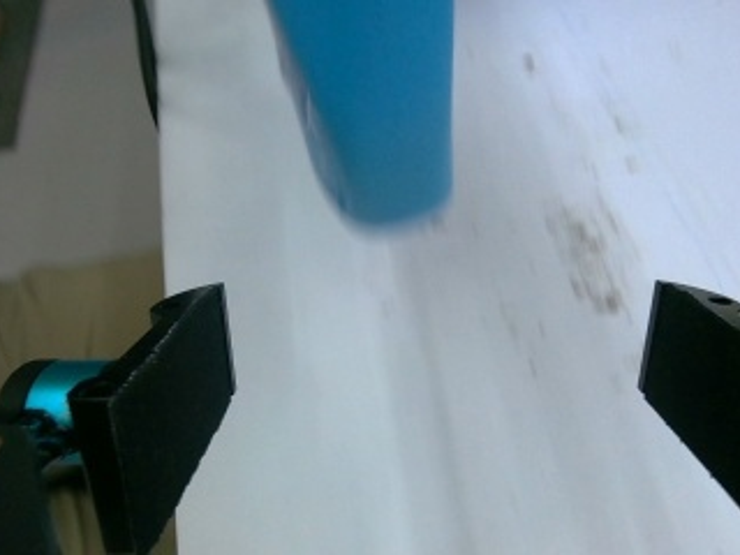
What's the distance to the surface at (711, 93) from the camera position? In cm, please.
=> Close to 32.4 centimeters.
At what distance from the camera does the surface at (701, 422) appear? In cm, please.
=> It's about 8.2 centimeters away.
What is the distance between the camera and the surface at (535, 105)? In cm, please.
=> Somewhere near 33.1 centimeters.
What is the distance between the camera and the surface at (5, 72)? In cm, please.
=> It's 141.1 centimeters away.
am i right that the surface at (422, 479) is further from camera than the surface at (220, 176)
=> No.
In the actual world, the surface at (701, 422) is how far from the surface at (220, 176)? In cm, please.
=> Approximately 30.2 centimeters.
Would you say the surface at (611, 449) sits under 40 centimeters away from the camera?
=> Yes.
